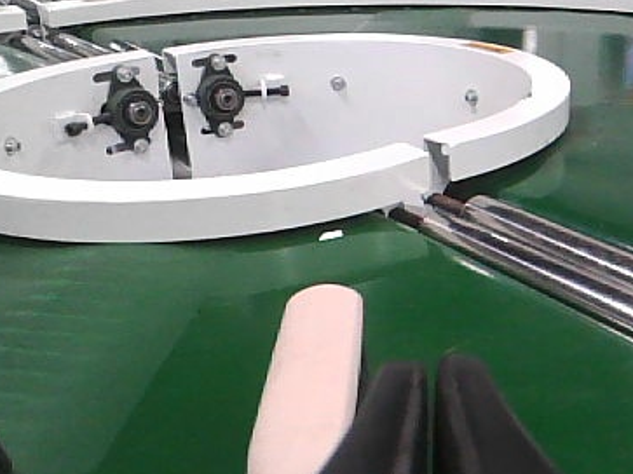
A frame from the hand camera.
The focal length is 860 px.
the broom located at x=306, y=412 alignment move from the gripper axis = Left: 43 millimeters, then down: 119 millimeters.
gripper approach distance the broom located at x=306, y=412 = 177 millimeters.
